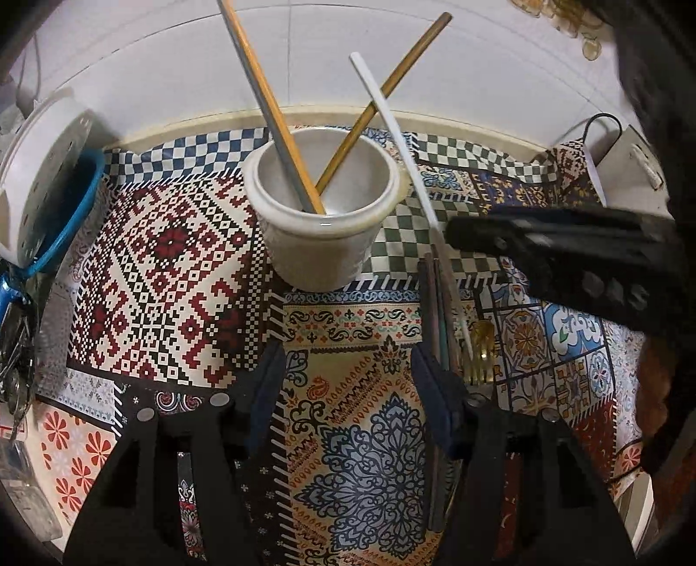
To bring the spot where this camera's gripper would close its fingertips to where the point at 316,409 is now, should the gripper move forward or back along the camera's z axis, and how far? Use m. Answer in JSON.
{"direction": "forward", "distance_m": 0.039}

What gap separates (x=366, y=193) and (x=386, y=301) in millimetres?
86

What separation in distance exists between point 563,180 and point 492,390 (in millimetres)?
308

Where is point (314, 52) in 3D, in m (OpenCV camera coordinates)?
(-0.035, -0.235, 0.198)

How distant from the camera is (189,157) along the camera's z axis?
25.0 cm

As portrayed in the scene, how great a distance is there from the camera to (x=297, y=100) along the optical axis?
0.25m

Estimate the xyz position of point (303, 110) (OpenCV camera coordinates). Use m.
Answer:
(-0.051, -0.192, 0.257)

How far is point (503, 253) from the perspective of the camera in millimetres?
108

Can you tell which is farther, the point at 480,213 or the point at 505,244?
the point at 480,213

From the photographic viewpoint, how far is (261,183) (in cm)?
14.0

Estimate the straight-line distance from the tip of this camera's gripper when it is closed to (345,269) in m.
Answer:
0.07

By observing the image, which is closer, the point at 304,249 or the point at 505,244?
the point at 505,244

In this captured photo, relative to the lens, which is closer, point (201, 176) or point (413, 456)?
point (413, 456)

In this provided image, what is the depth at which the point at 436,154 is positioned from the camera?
301mm

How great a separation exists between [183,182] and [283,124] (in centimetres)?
17.7

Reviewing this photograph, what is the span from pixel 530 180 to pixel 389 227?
279 millimetres

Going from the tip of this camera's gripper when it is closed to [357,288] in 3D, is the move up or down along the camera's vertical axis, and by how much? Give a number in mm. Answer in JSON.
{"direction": "up", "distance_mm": 29}

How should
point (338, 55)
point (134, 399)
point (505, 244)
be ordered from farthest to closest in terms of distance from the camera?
point (338, 55) → point (134, 399) → point (505, 244)

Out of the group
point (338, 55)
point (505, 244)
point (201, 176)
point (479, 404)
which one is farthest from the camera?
point (201, 176)

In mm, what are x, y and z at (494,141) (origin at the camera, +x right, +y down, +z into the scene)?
(210, -200, 305)

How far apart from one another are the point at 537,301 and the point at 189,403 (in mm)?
329

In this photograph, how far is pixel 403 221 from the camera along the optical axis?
0.25 m

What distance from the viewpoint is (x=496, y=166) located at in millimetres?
321

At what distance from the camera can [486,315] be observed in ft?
0.71

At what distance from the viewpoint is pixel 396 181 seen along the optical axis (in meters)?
0.15

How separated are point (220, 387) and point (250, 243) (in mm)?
122

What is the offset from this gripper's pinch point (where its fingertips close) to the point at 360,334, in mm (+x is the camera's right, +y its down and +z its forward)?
(9, 6, 66)
